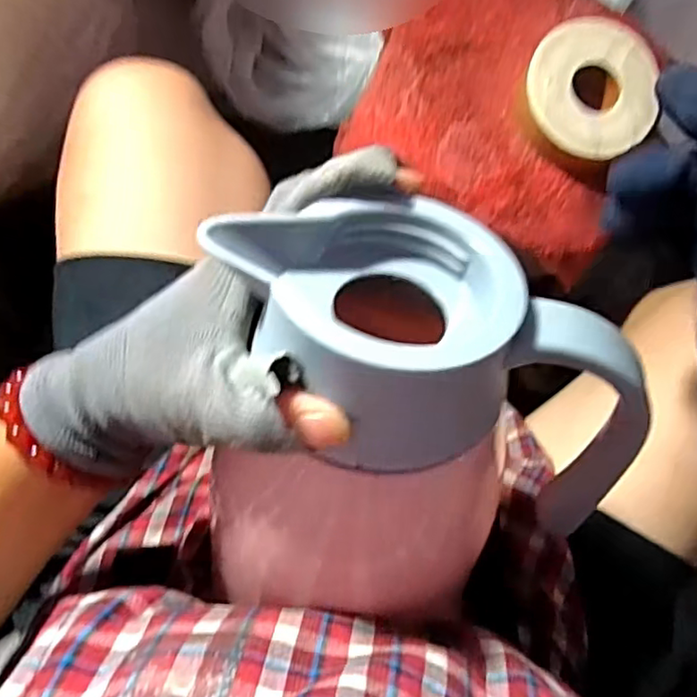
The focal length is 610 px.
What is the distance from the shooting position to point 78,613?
0.250 metres

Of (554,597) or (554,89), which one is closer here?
(554,597)

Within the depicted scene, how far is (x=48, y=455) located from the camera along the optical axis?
247 millimetres

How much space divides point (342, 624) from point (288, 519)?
4.9 cm

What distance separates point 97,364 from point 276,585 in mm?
119

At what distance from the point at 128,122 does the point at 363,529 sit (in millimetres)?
331

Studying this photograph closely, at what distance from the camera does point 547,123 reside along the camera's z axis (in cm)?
43.4

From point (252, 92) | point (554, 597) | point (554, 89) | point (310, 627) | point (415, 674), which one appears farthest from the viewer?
point (252, 92)

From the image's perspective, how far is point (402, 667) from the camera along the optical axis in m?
0.220

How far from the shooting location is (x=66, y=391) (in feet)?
0.791

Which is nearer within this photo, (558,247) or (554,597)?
(554,597)

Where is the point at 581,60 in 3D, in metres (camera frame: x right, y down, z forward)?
(0.169, -0.207, 0.437)

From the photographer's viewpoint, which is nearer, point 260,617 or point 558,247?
point 260,617

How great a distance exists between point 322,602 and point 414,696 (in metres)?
0.059

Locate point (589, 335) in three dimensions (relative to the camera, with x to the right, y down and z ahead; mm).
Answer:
(85, -4, 211)

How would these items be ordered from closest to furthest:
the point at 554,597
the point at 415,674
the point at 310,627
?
the point at 415,674
the point at 310,627
the point at 554,597

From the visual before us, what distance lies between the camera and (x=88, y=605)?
25.6 centimetres

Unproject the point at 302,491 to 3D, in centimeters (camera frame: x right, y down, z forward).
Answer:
(-1.7, 5.7, 24.1)

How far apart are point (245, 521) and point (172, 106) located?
0.304 meters

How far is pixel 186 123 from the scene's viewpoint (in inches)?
17.19

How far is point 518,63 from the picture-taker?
469 millimetres

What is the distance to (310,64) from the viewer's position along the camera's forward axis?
643 millimetres

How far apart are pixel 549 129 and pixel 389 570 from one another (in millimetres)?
333
